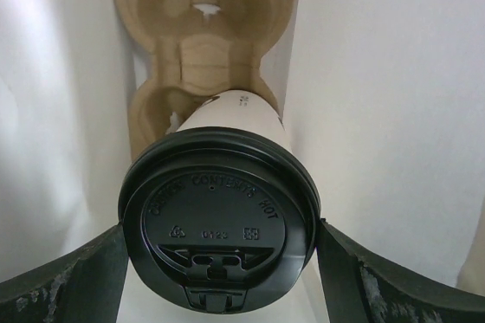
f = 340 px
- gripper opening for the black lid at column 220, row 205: 8 cm
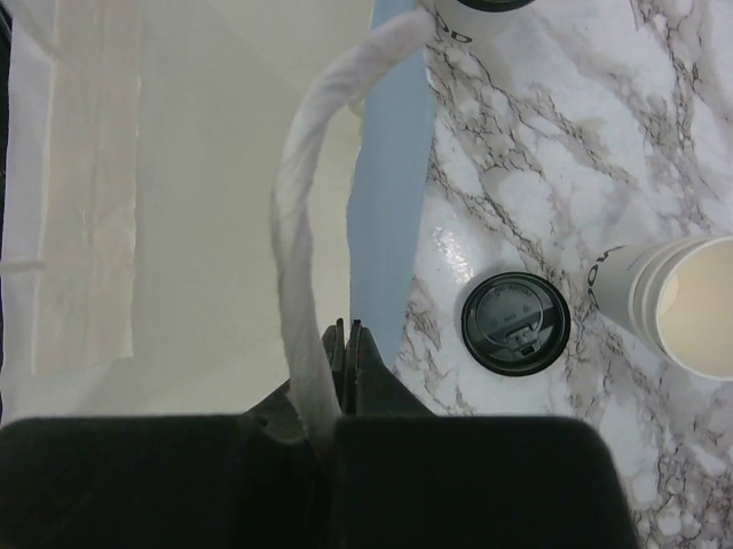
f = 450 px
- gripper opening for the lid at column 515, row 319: 9 cm
